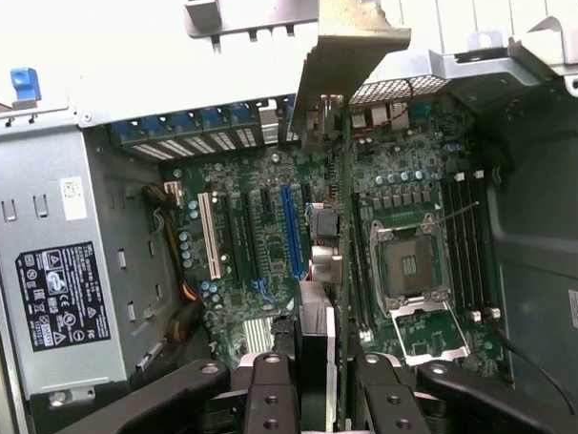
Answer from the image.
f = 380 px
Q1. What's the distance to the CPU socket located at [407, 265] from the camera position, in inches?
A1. 15 in

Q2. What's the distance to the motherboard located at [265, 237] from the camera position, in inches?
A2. 15 in

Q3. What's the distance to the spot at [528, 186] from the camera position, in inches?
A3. 13 in

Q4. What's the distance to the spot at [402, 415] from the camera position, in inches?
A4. 3 in

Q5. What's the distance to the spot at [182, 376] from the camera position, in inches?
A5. 4 in

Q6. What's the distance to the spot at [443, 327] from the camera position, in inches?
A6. 15 in

